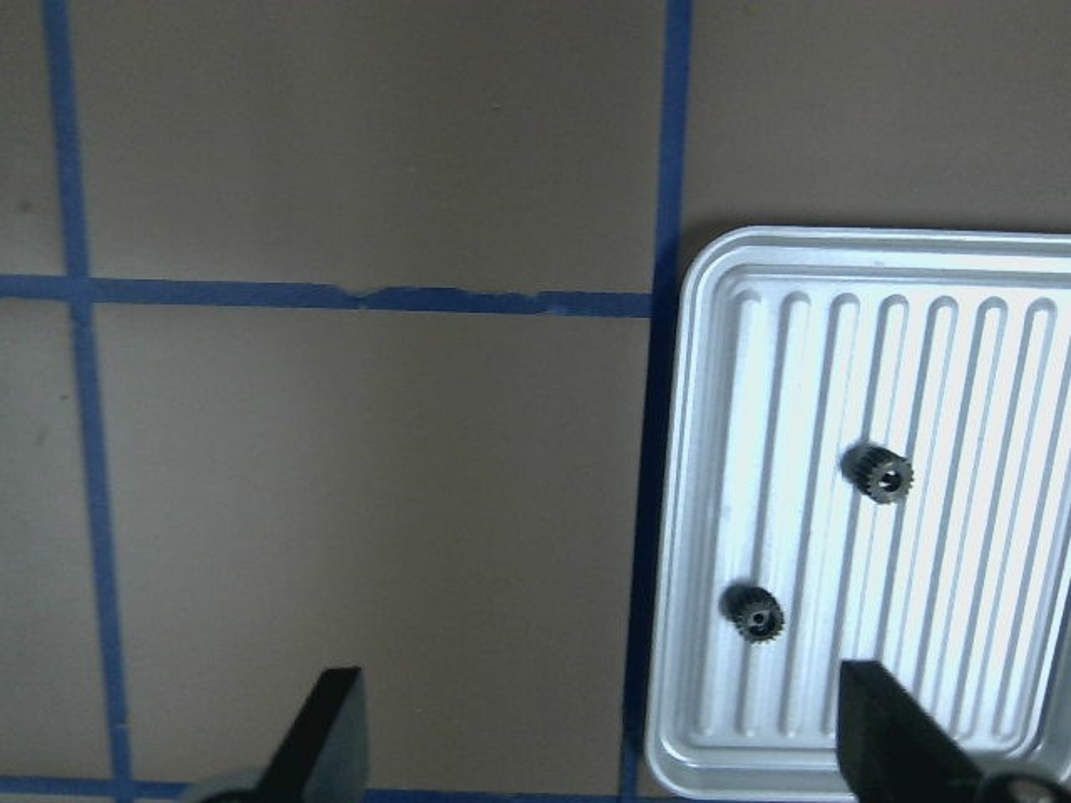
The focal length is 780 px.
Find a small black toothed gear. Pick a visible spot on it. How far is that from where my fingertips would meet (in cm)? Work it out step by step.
Where the fingertips would meet: pixel (596, 681), depth ≈ 16.0 cm
Small black toothed gear: pixel (882, 475), depth ≈ 33.0 cm
Ahead = object depth - fingertip depth = 33.0 - 16.0 = 17.0 cm
Right of the fingertips ≈ 13.4 cm
Down from the fingertips ≈ -2.6 cm
Total distance = √(ahead² + right² + down²) = √(17.0² + 13.4² + (-2.6)²) = 21.8 cm
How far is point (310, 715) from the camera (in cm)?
12.7
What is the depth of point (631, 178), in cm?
31.4
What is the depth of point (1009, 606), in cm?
35.8
